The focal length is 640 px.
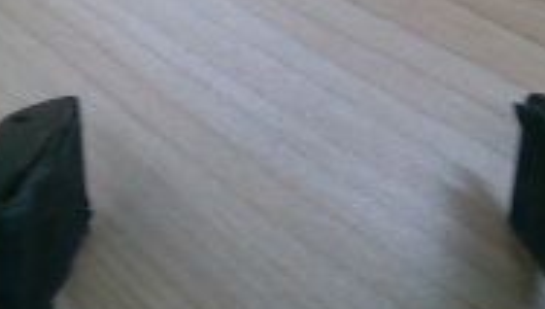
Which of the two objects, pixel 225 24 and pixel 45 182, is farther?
pixel 225 24

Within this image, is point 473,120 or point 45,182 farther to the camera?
point 473,120

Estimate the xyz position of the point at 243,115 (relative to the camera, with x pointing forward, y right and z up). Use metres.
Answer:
(0.115, -0.005, 0.007)

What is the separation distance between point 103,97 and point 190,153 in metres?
0.020

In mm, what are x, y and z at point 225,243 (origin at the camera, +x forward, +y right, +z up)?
(106, -8, -14)

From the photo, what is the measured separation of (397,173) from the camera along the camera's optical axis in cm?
11.2

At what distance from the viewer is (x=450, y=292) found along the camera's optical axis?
0.105 m

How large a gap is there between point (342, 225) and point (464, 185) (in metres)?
0.023

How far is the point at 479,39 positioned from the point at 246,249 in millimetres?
62

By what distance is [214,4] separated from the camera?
12.4cm

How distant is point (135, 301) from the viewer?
10.2 cm

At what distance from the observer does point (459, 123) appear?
11.7 cm

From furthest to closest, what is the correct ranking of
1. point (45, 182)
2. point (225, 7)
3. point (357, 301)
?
point (225, 7)
point (357, 301)
point (45, 182)

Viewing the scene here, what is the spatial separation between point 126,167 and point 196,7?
1.42 inches

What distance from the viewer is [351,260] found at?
10.6 centimetres

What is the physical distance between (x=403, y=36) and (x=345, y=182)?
0.033 metres

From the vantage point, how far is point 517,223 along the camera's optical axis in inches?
4.22

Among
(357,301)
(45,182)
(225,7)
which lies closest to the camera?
(45,182)

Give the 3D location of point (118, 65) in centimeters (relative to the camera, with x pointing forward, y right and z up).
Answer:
(11.8, -2.9, 1.7)

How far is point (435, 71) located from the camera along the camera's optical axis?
121mm

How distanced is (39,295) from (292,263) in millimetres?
45

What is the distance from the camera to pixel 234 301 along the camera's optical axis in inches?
4.04
